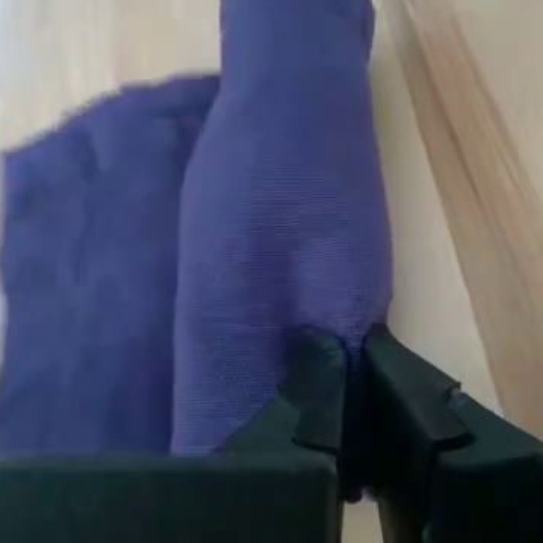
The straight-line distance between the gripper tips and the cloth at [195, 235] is 0.04 m.
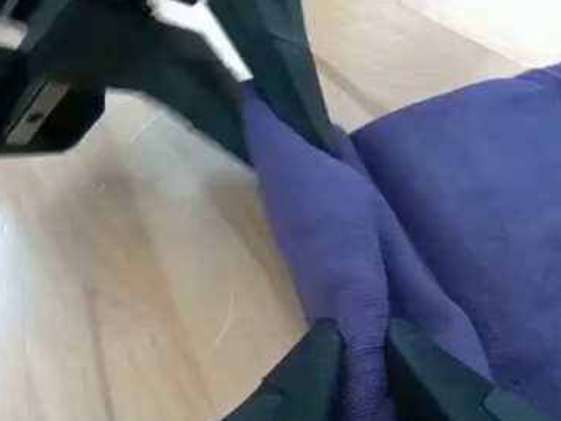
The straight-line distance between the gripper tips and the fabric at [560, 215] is 0.07 m.
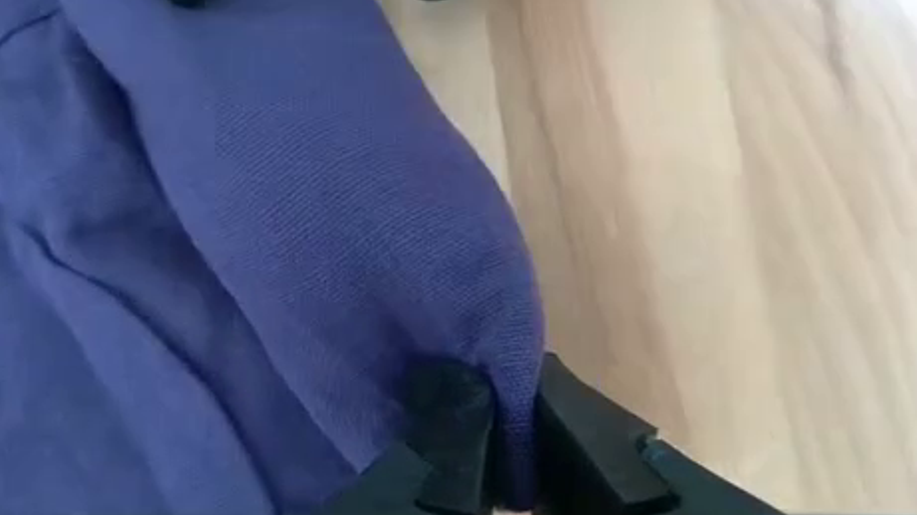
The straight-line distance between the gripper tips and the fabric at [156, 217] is 0.07 m.
